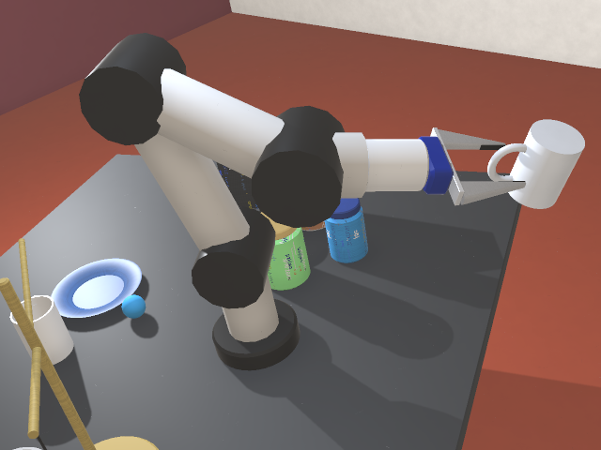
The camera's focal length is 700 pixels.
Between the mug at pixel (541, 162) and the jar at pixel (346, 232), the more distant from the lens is the jar.
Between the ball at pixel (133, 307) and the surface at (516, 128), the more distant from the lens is the surface at (516, 128).
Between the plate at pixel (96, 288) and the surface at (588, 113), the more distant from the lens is the surface at (588, 113).
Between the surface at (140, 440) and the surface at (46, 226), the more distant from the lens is the surface at (46, 226).
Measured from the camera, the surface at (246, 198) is 1.37 m away.
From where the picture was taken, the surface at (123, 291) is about 1.25 m away.
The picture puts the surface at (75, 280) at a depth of 1.30 m.
